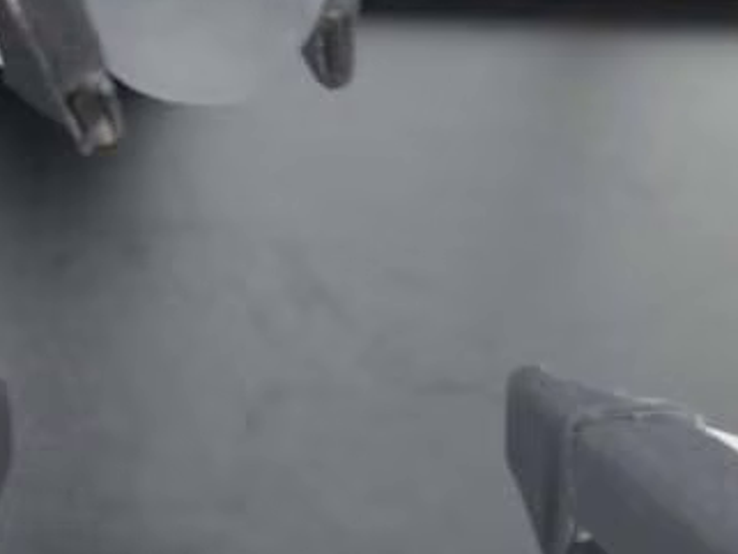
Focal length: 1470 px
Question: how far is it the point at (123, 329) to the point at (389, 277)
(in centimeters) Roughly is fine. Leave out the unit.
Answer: 9

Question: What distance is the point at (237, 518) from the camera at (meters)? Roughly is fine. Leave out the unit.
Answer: 0.39

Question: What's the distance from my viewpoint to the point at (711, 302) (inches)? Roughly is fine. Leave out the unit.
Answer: 19

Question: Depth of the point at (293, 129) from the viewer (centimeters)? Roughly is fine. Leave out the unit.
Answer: 54

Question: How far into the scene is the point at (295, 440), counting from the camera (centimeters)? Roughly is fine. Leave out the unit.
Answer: 42

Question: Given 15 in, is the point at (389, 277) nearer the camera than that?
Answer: No

